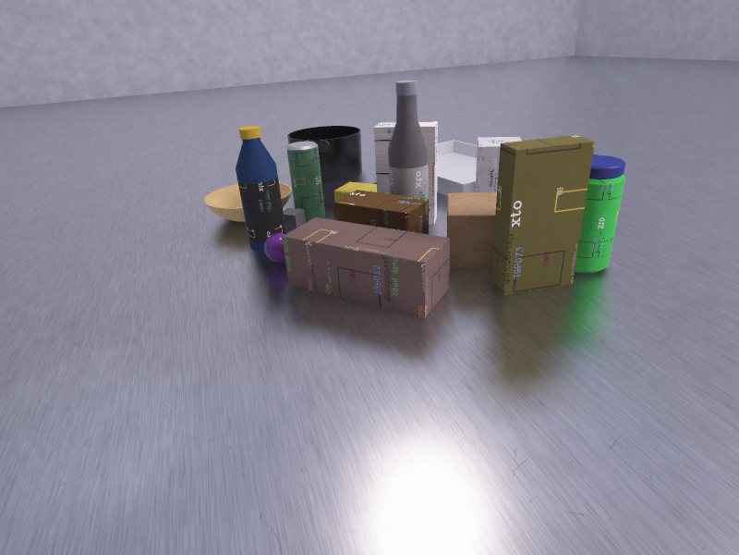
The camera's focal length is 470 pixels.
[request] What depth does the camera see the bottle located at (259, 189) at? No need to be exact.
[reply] 0.70 m
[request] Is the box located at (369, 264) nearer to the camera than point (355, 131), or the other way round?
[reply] The box located at (369, 264)
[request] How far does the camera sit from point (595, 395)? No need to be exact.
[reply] 0.42 m
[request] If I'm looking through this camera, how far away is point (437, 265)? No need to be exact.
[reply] 0.55 m
